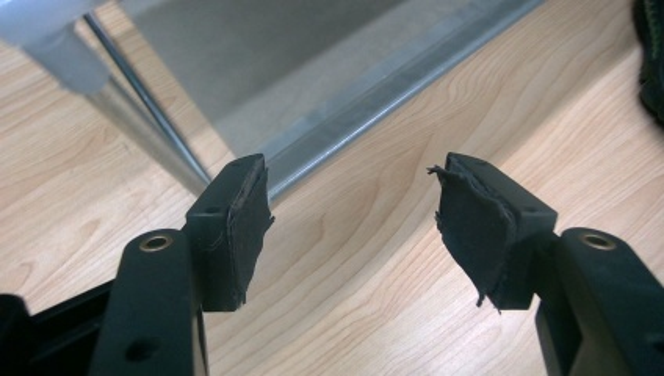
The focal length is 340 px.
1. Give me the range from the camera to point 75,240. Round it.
Close to 24 cm.
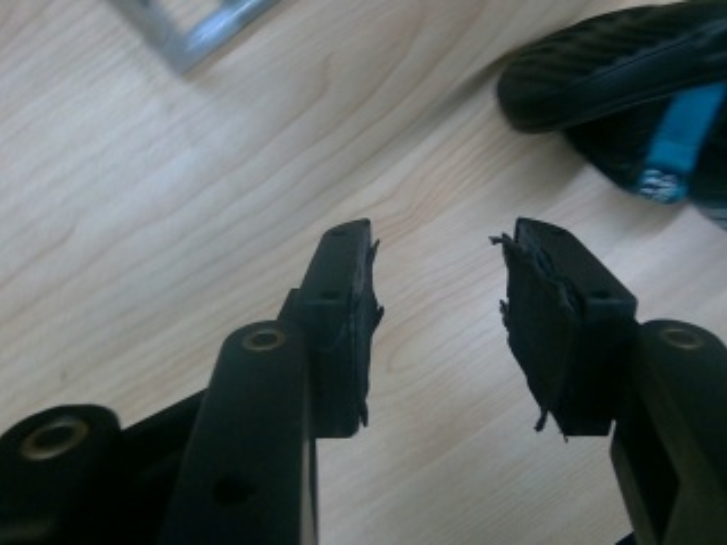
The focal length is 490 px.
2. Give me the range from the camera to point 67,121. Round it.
Close to 22 cm.
